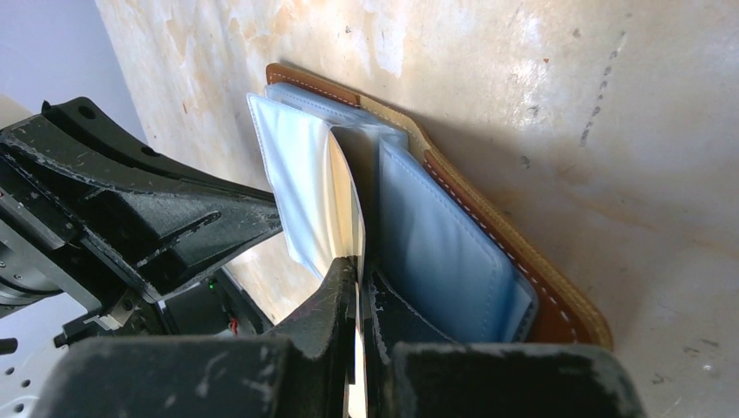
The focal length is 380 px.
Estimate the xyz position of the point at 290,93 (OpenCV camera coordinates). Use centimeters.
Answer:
(-3.1, -4.7, 14.9)

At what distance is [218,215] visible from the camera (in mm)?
189

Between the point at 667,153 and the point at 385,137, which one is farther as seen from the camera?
the point at 385,137

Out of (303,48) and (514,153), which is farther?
(303,48)

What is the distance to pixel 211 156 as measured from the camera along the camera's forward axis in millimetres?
305

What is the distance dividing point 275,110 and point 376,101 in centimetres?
4.8

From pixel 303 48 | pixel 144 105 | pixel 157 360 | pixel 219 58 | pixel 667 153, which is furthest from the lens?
pixel 144 105

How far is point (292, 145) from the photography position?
0.493ft

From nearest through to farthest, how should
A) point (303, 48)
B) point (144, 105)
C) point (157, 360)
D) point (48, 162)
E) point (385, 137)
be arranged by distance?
point (157, 360)
point (385, 137)
point (303, 48)
point (48, 162)
point (144, 105)

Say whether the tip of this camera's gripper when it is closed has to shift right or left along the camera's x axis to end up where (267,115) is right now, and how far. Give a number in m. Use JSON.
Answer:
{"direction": "left", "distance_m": 0.037}

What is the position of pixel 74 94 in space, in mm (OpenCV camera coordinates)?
(-418, -166, 526)

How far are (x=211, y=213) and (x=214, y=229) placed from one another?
0.39 inches

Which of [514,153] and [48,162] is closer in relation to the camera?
[514,153]

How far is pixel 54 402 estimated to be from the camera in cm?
3.0

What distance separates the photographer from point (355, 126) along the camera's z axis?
121 mm

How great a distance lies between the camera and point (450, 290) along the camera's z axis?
0.109 meters

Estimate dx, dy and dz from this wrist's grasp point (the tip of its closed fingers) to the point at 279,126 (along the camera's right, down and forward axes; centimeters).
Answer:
(-3.2, -5.4, 0.2)

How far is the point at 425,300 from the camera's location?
120 mm

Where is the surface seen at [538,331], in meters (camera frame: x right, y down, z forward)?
(0.041, 0.029, 0.091)

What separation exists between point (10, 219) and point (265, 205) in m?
0.110

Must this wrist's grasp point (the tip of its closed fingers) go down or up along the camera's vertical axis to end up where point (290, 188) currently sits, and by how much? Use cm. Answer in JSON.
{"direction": "up", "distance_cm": 3.1}

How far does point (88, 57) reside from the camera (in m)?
0.521

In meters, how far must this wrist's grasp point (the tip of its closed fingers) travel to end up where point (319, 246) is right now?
0.028

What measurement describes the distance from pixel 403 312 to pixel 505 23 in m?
0.068

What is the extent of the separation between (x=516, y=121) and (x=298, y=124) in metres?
0.083

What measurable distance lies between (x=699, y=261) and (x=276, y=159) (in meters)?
0.140

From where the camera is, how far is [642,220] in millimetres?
72
